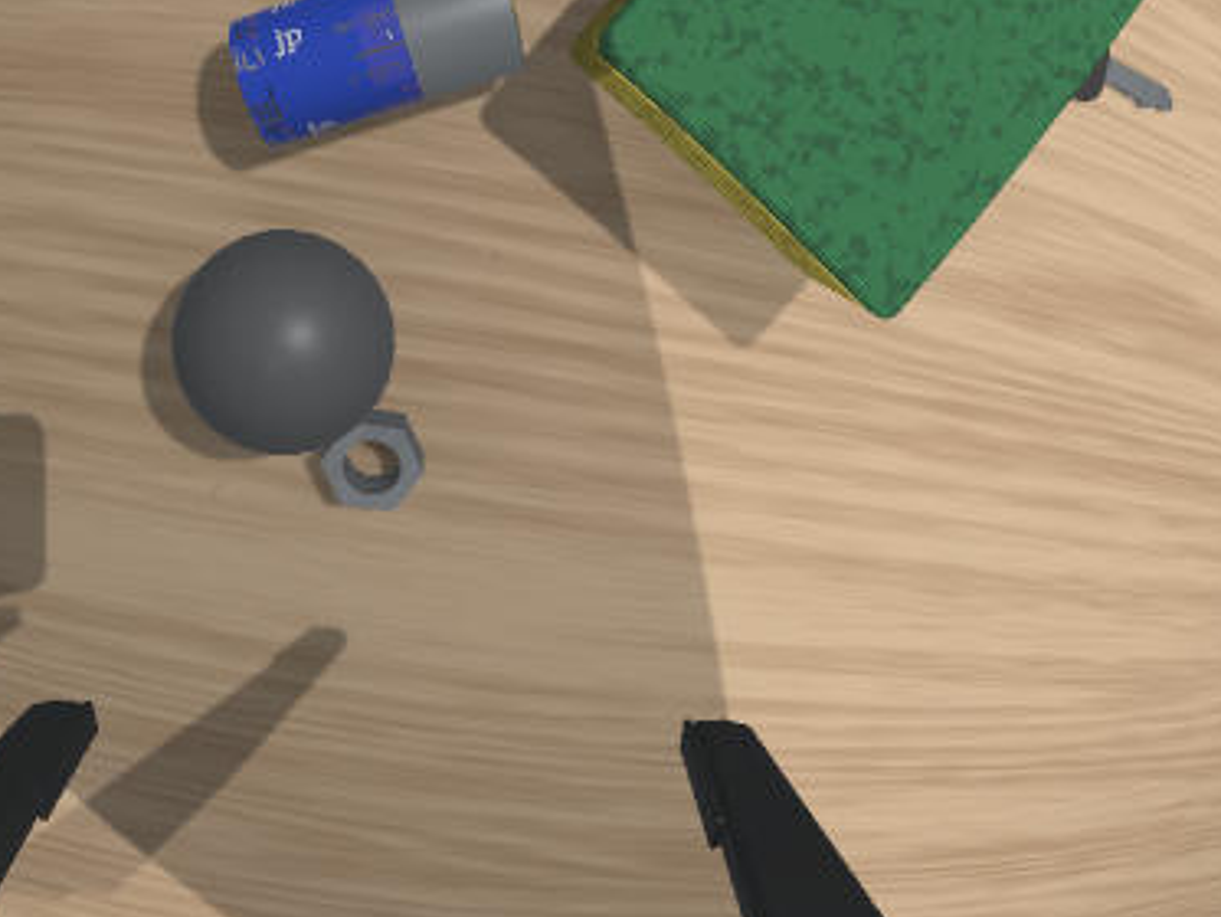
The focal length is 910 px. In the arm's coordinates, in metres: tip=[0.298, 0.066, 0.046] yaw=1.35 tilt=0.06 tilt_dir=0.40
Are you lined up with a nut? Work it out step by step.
Nut: pixel (387, 483)
Spot straight below the gripper: (411, 398)
Offset right in the image ≈ -0.006 m
Offset up in the image ≈ -0.018 m
Image right, in the arm's axes = (cos(yaw), sin(yaw)) = (cos(1.35), sin(1.35)) = (0.219, 0.976)
Image up, in the arm's axes = (-sin(yaw), cos(yaw)) = (-0.976, 0.219)
Move = offset right * image right + offset up * image up = -0.006 * (0.219, 0.976) + (-0.018) * (-0.976, 0.219) = (0.016, -0.010) m
New position = tip + move = (0.298, 0.066) + (0.016, -0.010) = (0.314, 0.056) m
Distance to move = sqrt(0.016^2 + (-0.010)^2) = 0.019 m
Lined up (within 0.02 m)? 0.019 < 0.02, so yes
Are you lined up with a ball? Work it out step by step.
Ball: pixel (283, 342)
Spot straight below the gripper: (411, 398)
Offset right in the image ≈ -0.020 m
Offset up in the image ≈ 0.024 m
Image right, in the arm's axes = (cos(yaw), sin(yaw)) = (cos(1.35), sin(1.35)) = (0.219, 0.976)
Image up, in the arm's axes = (-sin(yaw), cos(yaw)) = (-0.976, 0.219)
Move = offset right * image right + offset up * image up = -0.020 * (0.219, 0.976) + 0.024 * (-0.976, 0.219) = (-0.028, -0.014) m
New position = tip + move = (0.298, 0.066) + (-0.028, -0.014) = (0.270, 0.052) m
Distance to move = sqrt((-0.028)^2 + (-0.014)^2) = 0.031 m
Lined up (within 0.02 m)? 0.031 >= 0.02, so no
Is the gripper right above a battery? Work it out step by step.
Battery: pixel (378, 44)
Spot straight below the gripper: (411, 398)
Offset right in the image ≈ -0.004 m
Offset up in the image ≈ 0.074 m
Image right, in the arm's axes = (cos(yaw), sin(yaw)) = (cos(1.35), sin(1.35)) = (0.219, 0.976)
Image up, in the arm's axes = (-sin(yaw), cos(yaw)) = (-0.976, 0.219)
Move = offset right * image right + offset up * image up = -0.004 * (0.219, 0.976) + 0.074 * (-0.976, 0.219) = (-0.073, 0.012) m
New position = tip + move = (0.298, 0.066) + (-0.073, 0.012) = (0.225, 0.078) m
Distance to move = sqrt((-0.073)^2 + 0.012^2) = 0.074 m
Lined up (within 0.02 m)? 0.074 >= 0.02, so no
